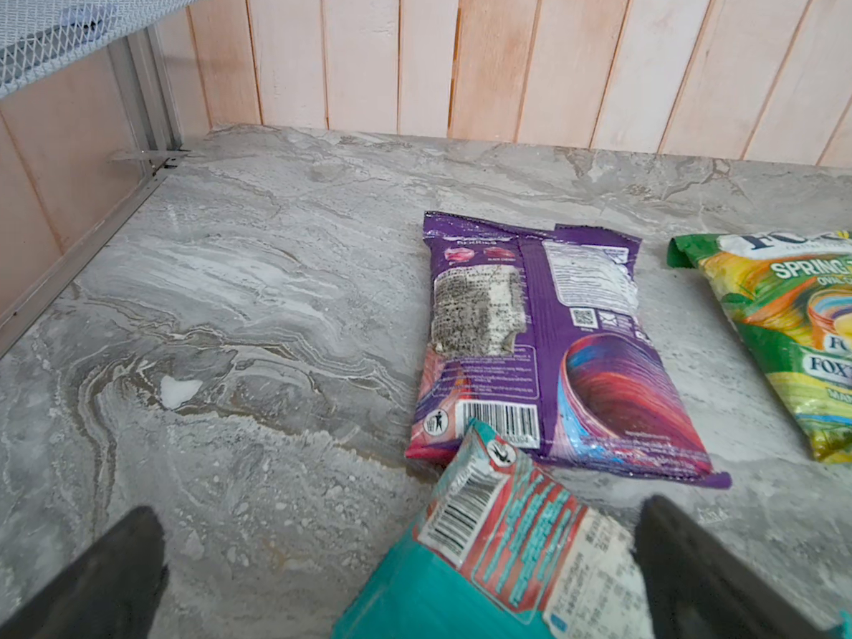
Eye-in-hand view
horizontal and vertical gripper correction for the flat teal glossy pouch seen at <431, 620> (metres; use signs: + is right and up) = [0.010, -0.073]
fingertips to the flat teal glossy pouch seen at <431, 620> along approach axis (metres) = 0.021
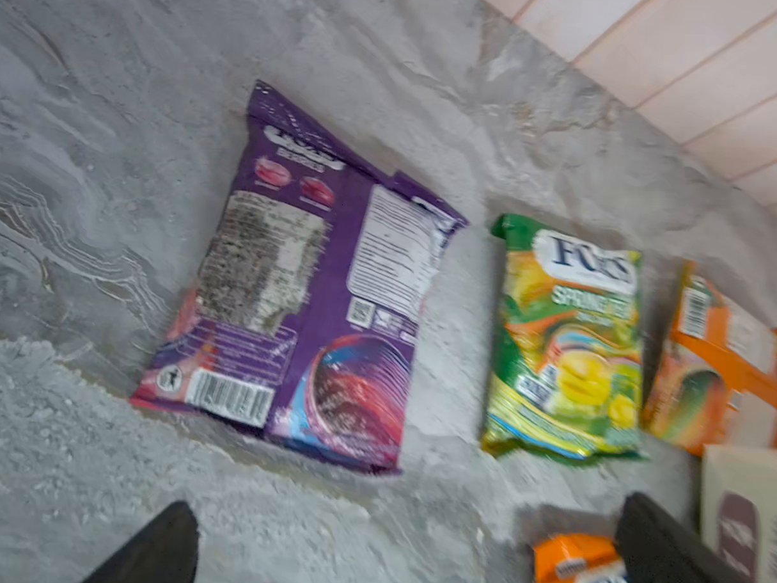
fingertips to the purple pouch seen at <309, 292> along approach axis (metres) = 0.118
